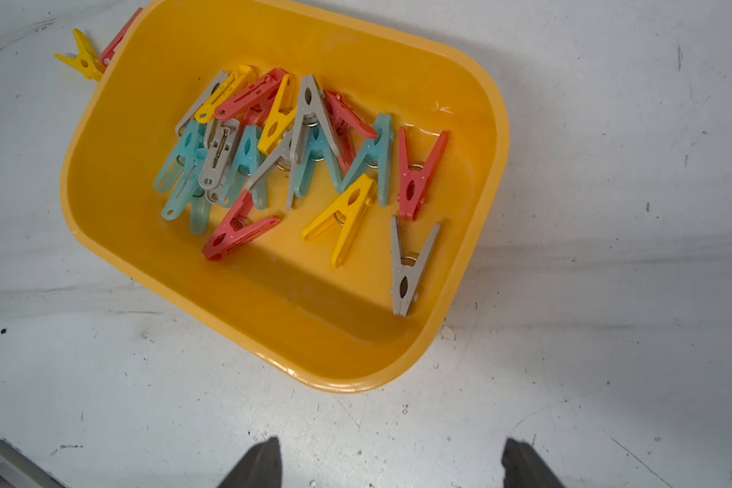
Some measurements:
**Question:** 10 centimeters: is the storage box seen at (x=307, y=309) wider than that? (yes/no)
**Answer:** yes

**Question:** Let me know the depth of the storage box seen at (x=307, y=309). [cm] Round it.
**Answer:** approximately 25 centimeters

